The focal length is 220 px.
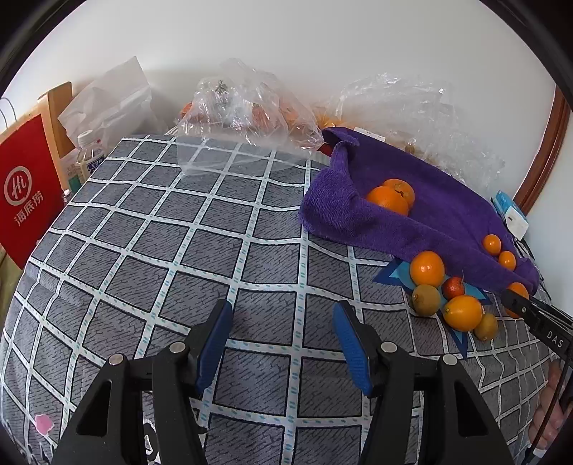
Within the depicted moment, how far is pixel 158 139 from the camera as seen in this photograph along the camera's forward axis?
0.726 ft

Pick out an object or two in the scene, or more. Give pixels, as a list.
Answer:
- bottle (88, 154)
- red paper bag (25, 193)

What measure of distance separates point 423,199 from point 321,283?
0.761 ft

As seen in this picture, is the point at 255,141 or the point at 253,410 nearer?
the point at 253,410

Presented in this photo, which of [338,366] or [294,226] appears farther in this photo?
[294,226]

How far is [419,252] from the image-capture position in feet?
0.544

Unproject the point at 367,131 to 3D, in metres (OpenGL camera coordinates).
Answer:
(0.148, 0.203, -0.323)

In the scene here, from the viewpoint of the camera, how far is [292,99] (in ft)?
0.932

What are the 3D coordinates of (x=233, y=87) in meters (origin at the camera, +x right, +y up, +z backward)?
(-0.070, 0.228, -0.246)

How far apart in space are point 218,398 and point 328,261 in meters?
0.116

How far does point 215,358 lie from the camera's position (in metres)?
0.077

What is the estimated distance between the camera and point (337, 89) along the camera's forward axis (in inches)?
13.56

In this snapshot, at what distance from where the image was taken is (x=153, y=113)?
330mm

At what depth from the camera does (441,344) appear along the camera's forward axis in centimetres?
12.6

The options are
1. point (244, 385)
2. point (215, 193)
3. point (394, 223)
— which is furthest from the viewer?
point (215, 193)

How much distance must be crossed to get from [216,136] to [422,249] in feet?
0.834

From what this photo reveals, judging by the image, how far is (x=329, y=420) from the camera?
0.285 feet

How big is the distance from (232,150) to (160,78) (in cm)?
37.8
